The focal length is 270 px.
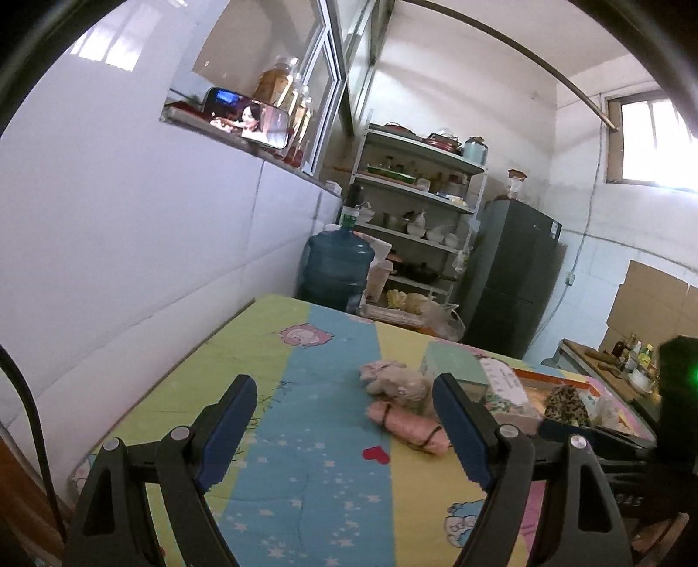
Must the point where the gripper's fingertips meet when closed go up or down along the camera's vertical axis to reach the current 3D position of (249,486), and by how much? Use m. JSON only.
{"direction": "down", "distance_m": 0.106}

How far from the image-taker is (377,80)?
1.818 metres

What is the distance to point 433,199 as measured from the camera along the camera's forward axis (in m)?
1.863

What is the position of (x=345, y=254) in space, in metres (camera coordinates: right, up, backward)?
(-0.005, 0.192, -1.007)

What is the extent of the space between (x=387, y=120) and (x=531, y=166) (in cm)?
150.6

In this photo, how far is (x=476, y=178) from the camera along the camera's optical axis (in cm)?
193.7

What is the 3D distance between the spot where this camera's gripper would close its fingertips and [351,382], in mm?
209

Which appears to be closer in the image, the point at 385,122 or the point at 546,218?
the point at 546,218

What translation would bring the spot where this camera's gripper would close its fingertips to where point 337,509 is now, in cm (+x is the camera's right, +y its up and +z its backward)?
(-0.7, -12.3, -3.1)

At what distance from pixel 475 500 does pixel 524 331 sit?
7.437ft

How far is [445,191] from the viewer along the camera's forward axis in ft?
6.712

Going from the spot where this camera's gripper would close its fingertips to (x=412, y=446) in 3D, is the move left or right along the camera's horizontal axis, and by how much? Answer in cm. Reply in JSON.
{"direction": "right", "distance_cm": 6.7}

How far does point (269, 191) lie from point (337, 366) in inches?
13.63

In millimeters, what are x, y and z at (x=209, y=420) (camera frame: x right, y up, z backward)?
(-46, -39, -75)

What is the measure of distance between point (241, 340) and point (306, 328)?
4.56 inches

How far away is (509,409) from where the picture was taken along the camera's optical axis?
0.778 ft

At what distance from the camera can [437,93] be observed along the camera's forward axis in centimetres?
180.9

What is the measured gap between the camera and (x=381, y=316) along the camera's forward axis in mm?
1089

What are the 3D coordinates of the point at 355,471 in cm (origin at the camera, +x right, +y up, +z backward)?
(0.8, -14.7, -20.3)

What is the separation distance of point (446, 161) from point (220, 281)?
2.131 meters

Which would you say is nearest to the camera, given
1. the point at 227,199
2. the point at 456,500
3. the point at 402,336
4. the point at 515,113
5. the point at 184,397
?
the point at 456,500

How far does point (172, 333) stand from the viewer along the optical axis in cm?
26.2

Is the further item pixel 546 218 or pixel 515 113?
pixel 515 113

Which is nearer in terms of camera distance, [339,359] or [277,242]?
[339,359]

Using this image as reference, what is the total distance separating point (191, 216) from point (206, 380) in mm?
183

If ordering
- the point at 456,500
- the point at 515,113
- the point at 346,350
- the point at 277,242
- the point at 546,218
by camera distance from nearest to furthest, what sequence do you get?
the point at 456,500 → the point at 346,350 → the point at 277,242 → the point at 546,218 → the point at 515,113

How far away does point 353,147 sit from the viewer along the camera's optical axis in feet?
6.574
